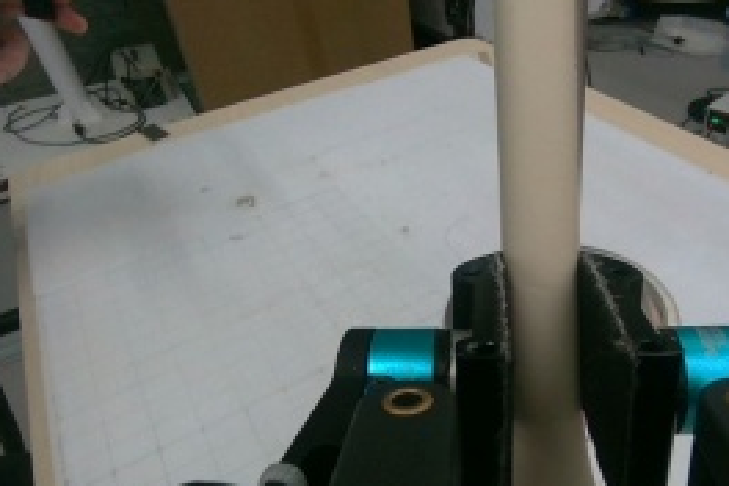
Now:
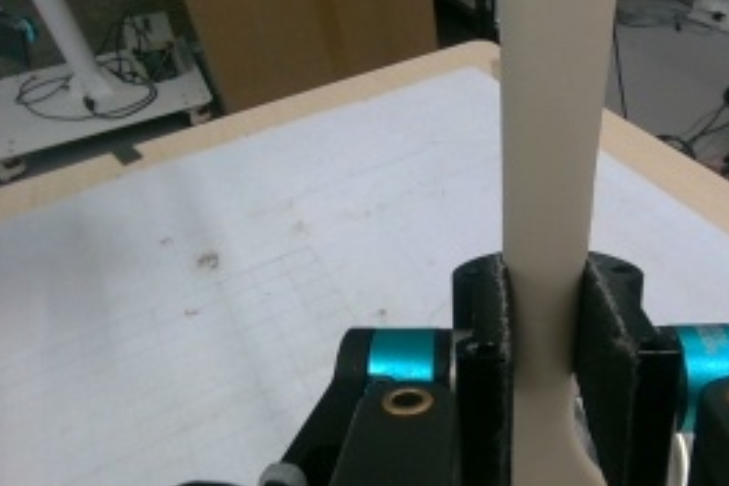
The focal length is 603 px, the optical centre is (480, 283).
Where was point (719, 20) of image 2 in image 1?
[679, 44]
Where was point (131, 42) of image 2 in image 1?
[120, 71]
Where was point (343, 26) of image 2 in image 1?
[327, 51]
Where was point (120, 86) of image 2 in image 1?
[108, 114]
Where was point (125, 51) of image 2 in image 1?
[114, 80]
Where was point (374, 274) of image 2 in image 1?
[394, 204]
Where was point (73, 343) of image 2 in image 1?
[134, 264]
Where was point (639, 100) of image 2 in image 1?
hidden
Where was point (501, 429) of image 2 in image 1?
on the gripper
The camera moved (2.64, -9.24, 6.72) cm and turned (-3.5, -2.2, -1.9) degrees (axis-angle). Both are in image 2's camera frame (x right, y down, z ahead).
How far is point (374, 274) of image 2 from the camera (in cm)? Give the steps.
Same point in image 1: (394, 204)
Lens distortion: small
Without the rotation = (394, 204) rotated by (3.5, 2.2, 1.9) degrees = (420, 164)
Shift in y = 164 - 274 = -110 px
Pixels from centre = 164 - 283 = -119 px
Depth = (focal length * move down - pixels from centre * move ahead) / shift = (603 * (-9.24) - (-119) * 6.72) / (-110) = (-5571.72 - (-799.68)) / (-110) = -4772.04 / (-110) = 43.4 cm
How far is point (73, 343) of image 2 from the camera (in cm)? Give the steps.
Same point in image 1: (134, 264)
Lens distortion: small
Without the rotation = (134, 264) rotated by (3.5, 2.2, 1.9) degrees = (164, 217)
Shift in y = 217 - 343 = -126 px
Pixels from centre = 217 - 283 = -66 px
Depth = (focal length * move down - pixels from centre * move ahead) / shift = (603 * (-9.24) - (-66) * 6.72) / (-126) = (-5571.72 - (-443.52)) / (-126) = -5128.2 / (-126) = 40.7 cm
